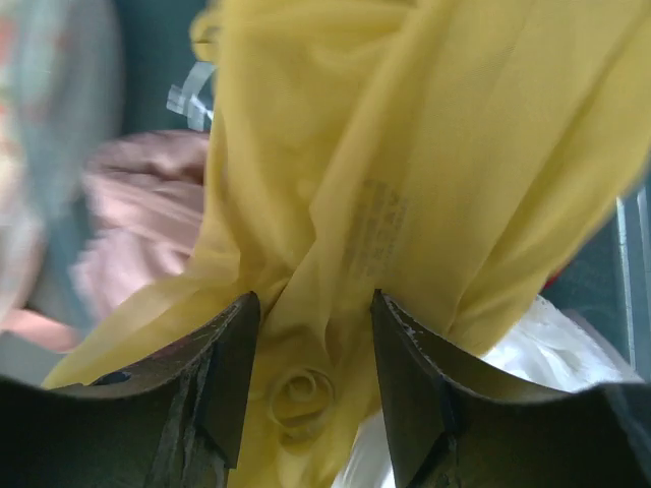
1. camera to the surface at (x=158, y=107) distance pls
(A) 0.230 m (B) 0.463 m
(A) 0.230 m
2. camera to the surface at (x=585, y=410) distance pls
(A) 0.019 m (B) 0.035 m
(B) 0.035 m
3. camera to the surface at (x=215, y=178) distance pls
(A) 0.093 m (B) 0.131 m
(B) 0.131 m
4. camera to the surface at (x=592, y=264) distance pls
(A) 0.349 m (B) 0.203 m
(B) 0.203 m
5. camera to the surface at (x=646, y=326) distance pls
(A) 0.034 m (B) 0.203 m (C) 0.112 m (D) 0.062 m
(B) 0.203 m
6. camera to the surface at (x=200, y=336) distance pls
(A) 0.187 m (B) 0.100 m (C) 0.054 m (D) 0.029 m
(B) 0.100 m
